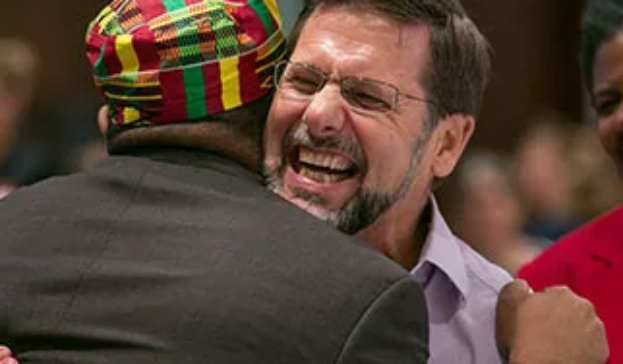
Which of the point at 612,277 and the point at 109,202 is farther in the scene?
the point at 612,277

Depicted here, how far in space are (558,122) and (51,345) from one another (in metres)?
11.5

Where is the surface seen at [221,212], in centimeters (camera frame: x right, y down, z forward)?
(-11, 4, 208)

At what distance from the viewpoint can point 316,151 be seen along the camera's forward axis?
242 cm

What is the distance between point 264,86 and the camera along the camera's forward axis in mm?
2265

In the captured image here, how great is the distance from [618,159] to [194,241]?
4.29 feet

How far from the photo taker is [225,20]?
2.23 m

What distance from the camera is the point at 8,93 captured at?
244 inches

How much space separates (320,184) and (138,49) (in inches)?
14.6

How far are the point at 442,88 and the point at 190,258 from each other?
601 mm

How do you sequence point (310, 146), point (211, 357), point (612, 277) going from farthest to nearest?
point (612, 277) → point (310, 146) → point (211, 357)

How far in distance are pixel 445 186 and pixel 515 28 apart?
933 cm

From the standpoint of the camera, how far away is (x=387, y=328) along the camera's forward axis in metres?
2.00

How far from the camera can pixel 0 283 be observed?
7.03ft

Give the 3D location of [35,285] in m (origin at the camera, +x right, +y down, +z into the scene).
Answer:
(-0.33, 0.12, 2.11)

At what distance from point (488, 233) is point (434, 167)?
4302mm

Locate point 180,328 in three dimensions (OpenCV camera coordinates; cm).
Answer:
(-15, 16, 199)

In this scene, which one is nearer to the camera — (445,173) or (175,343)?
(175,343)

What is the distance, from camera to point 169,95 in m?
2.18

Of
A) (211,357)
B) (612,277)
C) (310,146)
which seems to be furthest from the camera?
(612,277)

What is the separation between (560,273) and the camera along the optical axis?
314cm

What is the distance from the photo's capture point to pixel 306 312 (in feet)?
6.48

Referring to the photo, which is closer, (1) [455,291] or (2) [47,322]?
(2) [47,322]
